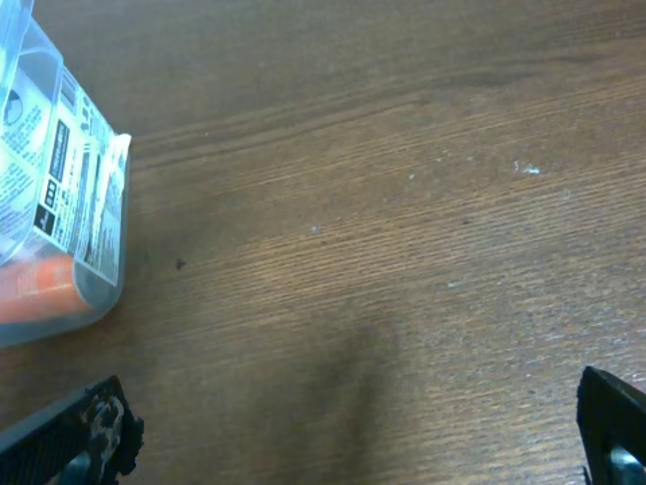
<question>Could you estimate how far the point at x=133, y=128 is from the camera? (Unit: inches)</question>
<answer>10.6 inches</answer>
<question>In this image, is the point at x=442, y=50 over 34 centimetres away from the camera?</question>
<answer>No</answer>
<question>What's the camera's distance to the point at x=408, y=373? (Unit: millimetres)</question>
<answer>175 millimetres</answer>
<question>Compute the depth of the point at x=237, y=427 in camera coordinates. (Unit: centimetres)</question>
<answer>17.6 centimetres</answer>
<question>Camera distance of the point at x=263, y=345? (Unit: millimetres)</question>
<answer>191 millimetres</answer>
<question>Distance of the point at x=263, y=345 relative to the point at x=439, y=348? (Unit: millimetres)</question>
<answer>75 millimetres</answer>
